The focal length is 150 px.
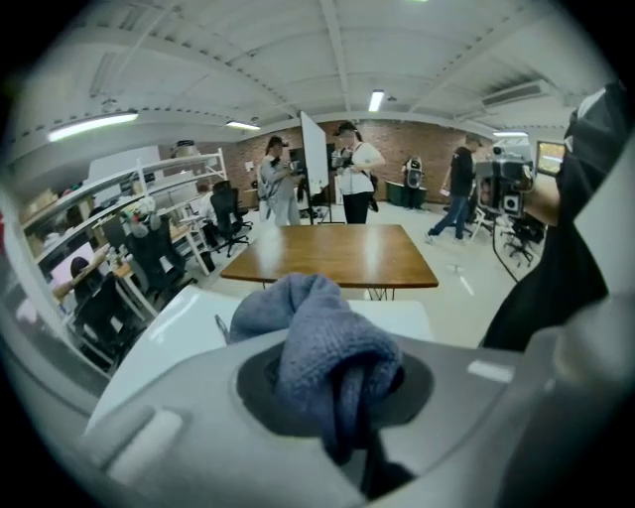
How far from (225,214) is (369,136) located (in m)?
3.98

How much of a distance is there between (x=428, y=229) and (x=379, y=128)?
3042 mm

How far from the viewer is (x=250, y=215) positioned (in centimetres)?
409.9

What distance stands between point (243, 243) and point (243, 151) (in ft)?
12.42

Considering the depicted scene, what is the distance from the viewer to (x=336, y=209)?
384.0 cm

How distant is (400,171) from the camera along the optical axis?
3584mm

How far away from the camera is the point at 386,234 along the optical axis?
855 mm

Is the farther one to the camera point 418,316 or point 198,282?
point 198,282

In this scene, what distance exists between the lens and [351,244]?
0.79m

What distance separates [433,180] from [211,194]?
5.20 meters

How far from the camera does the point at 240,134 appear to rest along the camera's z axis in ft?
12.26

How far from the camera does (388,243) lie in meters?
0.76

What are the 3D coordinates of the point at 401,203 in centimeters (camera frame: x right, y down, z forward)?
(211.6, -133.8, 362.5)

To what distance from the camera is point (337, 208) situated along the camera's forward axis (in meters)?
3.87

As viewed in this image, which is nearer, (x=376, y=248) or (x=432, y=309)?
(x=376, y=248)

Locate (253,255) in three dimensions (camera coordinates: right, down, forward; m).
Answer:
(-0.385, 0.010, 0.794)

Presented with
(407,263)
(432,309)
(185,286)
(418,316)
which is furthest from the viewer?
(185,286)
